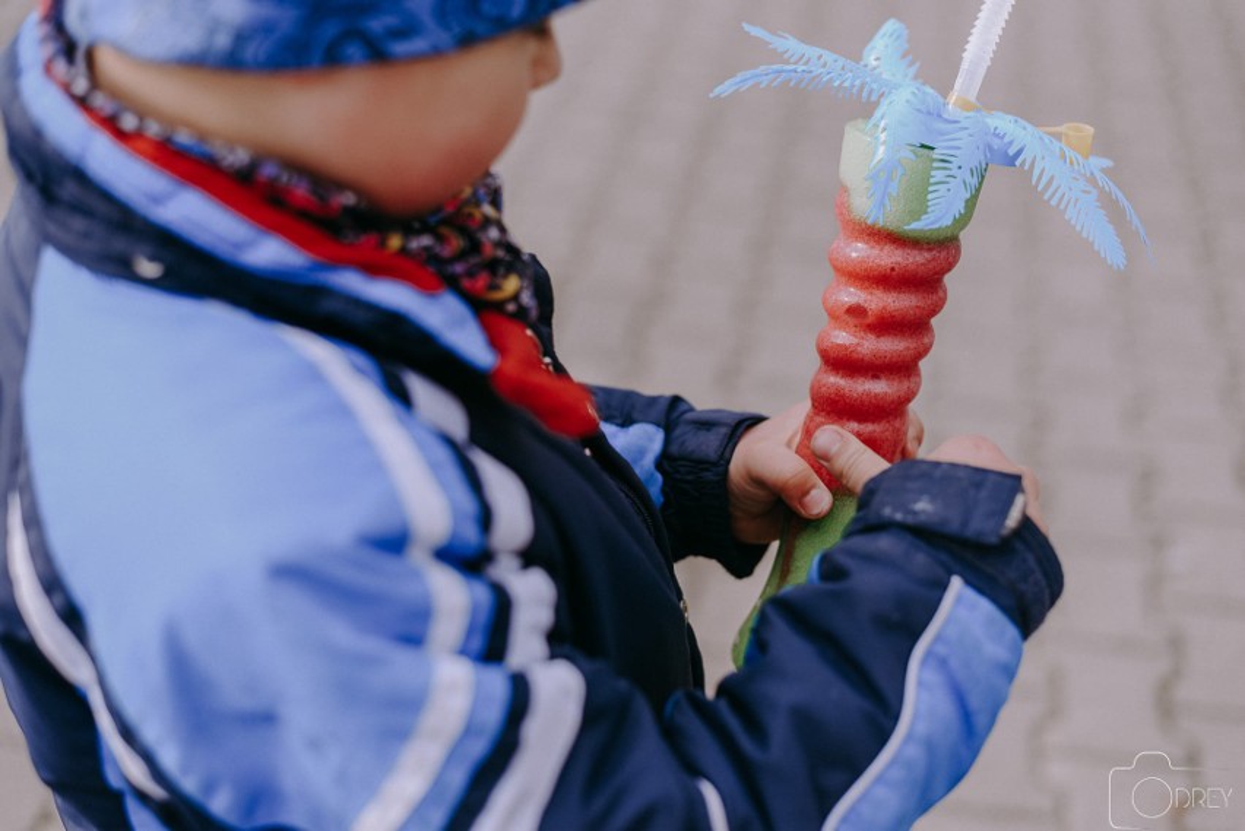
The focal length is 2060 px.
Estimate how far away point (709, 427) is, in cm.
101.3
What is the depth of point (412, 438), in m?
0.67
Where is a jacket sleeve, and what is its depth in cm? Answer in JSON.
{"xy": [683, 468], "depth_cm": 100.6}
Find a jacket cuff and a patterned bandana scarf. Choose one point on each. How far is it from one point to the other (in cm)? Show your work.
Jacket cuff: pixel (971, 532), depth ≈ 80.0 cm
Patterned bandana scarf: pixel (367, 231), depth ≈ 69.4 cm
Difference across the image ≈ 24.6 cm
Depth difference = 80.0 - 69.4 = 10.6 cm
Total distance = sqrt(difference across the image^2 + depth difference^2) = sqrt(24.6^2 + 10.6^2) = 26.8 cm
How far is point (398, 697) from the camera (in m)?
0.65
